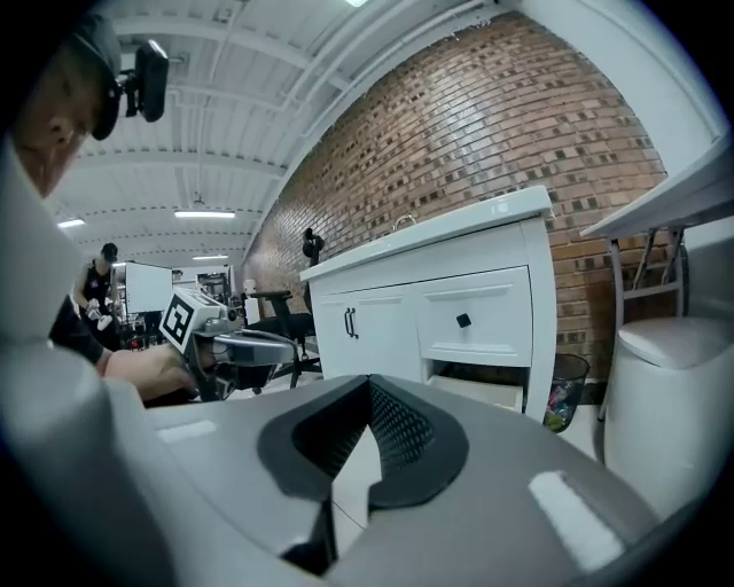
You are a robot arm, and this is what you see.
Given pixel [468, 173] and pixel [358, 244], return the one farther from the camera.
Answer:
That's pixel [358, 244].
Tell me the distance between pixel [318, 217] and pixel [529, 290]. Give it in m. Round it.
Answer:
Straight line: 1.74m.
Range to pixel [318, 217], in m? Round it.
Answer:
The camera is 1.62m from pixel [318, 217].
For this image, is pixel [318, 213] less than 3m away from the camera? (Y/N)
Answer:
Y
So how much further back is pixel [400, 142] than pixel [529, 290], then, in m? Round it.
Answer:
Something like 0.62m.
Distance from pixel [231, 312] to pixel [400, 142], in m? Round it.
Answer:
Around 1.25m, point to point.
What is the distance between the camera and pixel [231, 312], in m? Round it.
Answer:
Around 0.22m.
